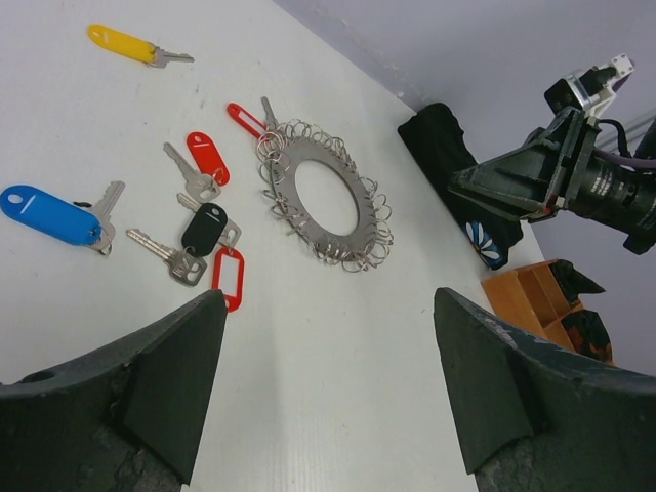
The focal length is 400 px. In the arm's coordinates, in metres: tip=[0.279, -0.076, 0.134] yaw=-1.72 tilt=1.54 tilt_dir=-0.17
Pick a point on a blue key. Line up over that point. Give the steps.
Blue key: pixel (26, 204)
Spot straight below the gripper: (183, 383)
Offset right in the picture ≈ -0.106 m
Offset up in the picture ≈ 0.067 m
Picture right, in the arm's axes = (cos(yaw), sin(yaw)) = (cos(-1.72), sin(-1.72)) = (-0.149, -0.989)
Picture up, in the arm's axes = (-sin(yaw), cos(yaw)) = (0.989, -0.149)
Move = offset right × picture right + offset up × picture up = -0.106 × (-0.149, -0.989) + 0.067 × (0.989, -0.149) = (0.082, 0.095) m
New position = tip + move = (0.279, -0.076) + (0.082, 0.095) = (0.361, 0.019) m
Distance to move = √(0.082² + 0.095²) = 0.125 m
Lined up before moving (within 0.02 m)? 0.125 ≥ 0.02, so no
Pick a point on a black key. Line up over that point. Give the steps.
Black key: pixel (203, 231)
Spot straight below the gripper: (183, 383)
Offset right in the picture ≈ -0.012 m, after correcting for the viewing angle (in raw pixels, the point is right of the landing spot)
Offset up in the picture ≈ 0.099 m
Picture right, in the arm's axes = (cos(yaw), sin(yaw)) = (cos(-1.72), sin(-1.72)) = (-0.149, -0.989)
Picture up, in the arm's axes = (-sin(yaw), cos(yaw)) = (0.989, -0.149)
Move = offset right × picture right + offset up × picture up = -0.012 × (-0.149, -0.989) + 0.099 × (0.989, -0.149) = (0.100, -0.003) m
New position = tip + move = (0.279, -0.076) + (0.100, -0.003) = (0.379, -0.079) m
Distance to move = √(0.100² + (-0.003)²) = 0.100 m
Lined up before moving (within 0.02 m)? 0.100 ≥ 0.02, so no
